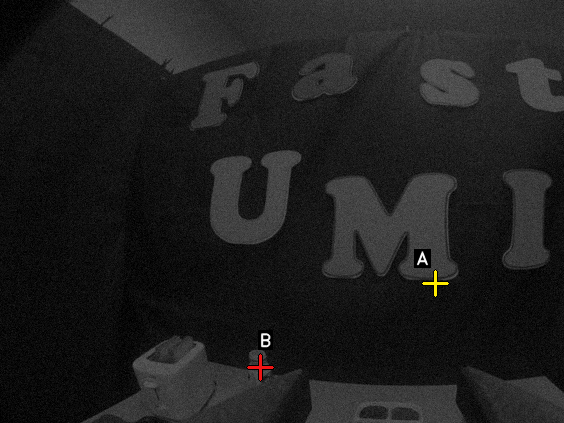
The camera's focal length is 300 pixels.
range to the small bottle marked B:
56 centimeters
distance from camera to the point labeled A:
63 centimeters
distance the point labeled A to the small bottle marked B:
46 centimeters
